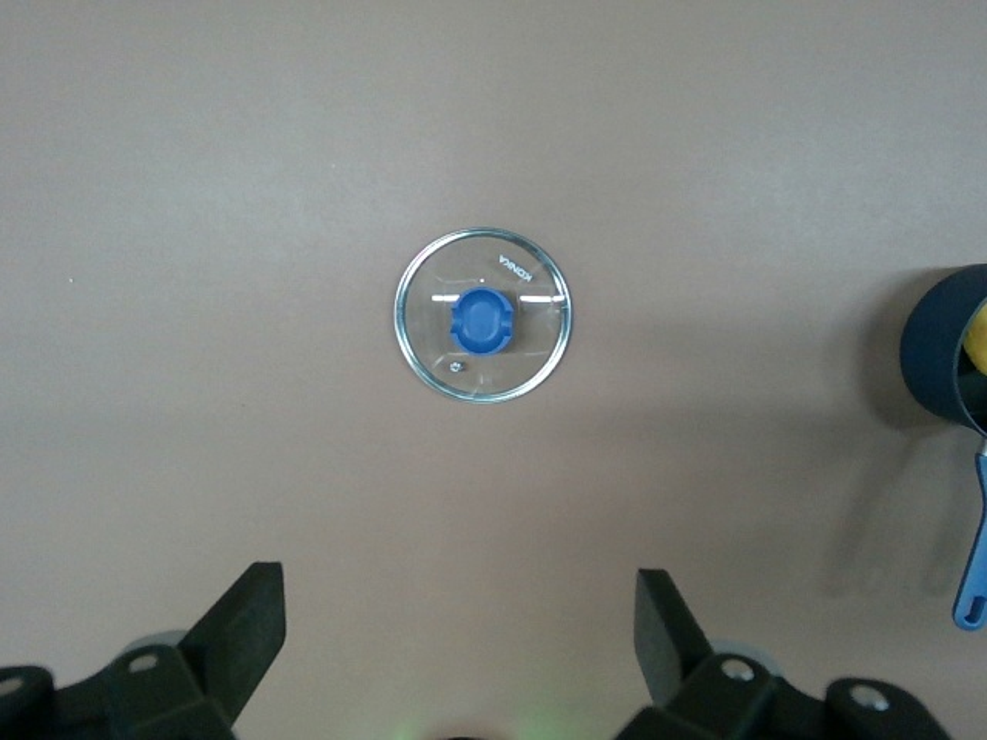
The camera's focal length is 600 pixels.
the blue knob distance from lens	537 millimeters
vertical error from the tool axis to the blue knob, wrist view	up 70 millimeters
